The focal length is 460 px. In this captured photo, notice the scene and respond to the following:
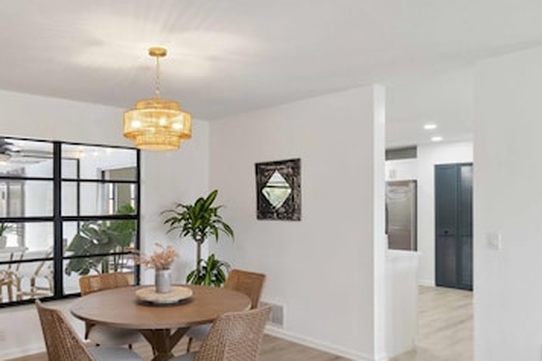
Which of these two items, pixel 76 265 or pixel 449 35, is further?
pixel 76 265

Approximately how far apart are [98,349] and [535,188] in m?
3.12

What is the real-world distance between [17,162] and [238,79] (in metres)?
2.27

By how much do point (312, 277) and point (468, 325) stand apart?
88.1 inches

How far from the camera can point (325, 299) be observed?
180 inches

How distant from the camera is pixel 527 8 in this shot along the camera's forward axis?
2.78m

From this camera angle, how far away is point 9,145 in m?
4.22

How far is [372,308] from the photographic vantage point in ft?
13.8

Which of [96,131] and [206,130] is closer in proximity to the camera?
[96,131]

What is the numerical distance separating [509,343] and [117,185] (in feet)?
13.0

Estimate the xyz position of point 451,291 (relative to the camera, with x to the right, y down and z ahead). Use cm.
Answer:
(288, 182, 770)

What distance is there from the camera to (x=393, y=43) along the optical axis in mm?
3279

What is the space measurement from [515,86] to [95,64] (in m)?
3.04

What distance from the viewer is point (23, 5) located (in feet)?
7.99

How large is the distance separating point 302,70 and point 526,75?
1.56 metres

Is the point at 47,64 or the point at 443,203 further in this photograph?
the point at 443,203

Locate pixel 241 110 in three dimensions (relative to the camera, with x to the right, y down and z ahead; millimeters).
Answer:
(-362, -785, 5352)

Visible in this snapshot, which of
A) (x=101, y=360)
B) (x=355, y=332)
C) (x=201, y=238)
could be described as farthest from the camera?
(x=201, y=238)

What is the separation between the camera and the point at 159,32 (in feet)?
9.45

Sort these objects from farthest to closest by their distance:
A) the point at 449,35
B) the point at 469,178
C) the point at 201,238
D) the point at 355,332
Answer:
the point at 469,178 > the point at 201,238 > the point at 355,332 > the point at 449,35

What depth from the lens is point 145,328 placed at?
8.19ft

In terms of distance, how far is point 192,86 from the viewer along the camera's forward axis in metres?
4.16

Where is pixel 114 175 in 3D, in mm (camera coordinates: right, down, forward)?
(-1757, -46, 5036)
